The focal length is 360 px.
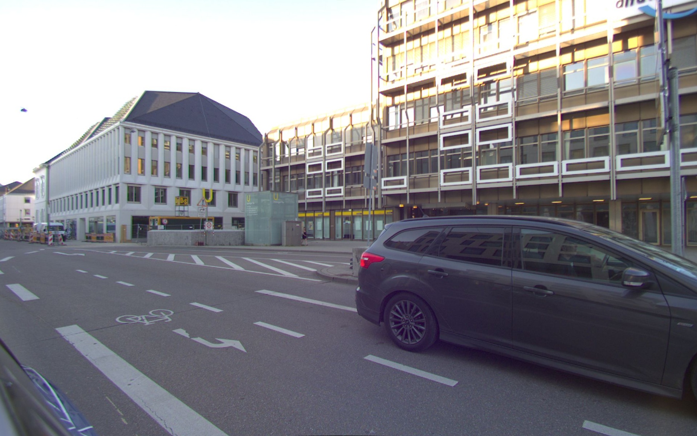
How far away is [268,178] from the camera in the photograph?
1689 inches

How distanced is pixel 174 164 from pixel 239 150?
9.76 metres

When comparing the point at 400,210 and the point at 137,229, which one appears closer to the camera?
the point at 400,210

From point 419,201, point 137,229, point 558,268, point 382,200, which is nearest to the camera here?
point 558,268

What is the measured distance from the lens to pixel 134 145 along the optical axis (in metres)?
41.5

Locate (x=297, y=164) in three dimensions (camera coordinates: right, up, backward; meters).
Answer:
(-4.83, 5.42, -38.23)

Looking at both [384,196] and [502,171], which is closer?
[502,171]

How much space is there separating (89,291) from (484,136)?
78.9ft

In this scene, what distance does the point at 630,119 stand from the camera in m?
20.2

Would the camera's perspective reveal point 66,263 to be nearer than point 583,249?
No

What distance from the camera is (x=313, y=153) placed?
43.9 metres

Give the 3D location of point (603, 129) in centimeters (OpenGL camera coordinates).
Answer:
(1551, 508, -2160)

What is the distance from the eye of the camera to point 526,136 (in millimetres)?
23463

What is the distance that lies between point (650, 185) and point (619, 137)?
4660mm

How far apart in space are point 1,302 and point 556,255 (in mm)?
9411

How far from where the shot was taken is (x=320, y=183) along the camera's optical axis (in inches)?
1538

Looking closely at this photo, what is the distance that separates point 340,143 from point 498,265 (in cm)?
3214

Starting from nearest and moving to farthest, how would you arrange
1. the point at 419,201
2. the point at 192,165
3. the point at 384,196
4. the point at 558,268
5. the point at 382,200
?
the point at 558,268 < the point at 419,201 < the point at 384,196 < the point at 382,200 < the point at 192,165

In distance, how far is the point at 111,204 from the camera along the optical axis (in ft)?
138

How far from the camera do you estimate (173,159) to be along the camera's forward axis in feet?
147

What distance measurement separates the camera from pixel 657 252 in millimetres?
2778

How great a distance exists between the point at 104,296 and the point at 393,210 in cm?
2650

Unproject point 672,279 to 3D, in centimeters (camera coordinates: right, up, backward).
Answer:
(243, -45, -267)
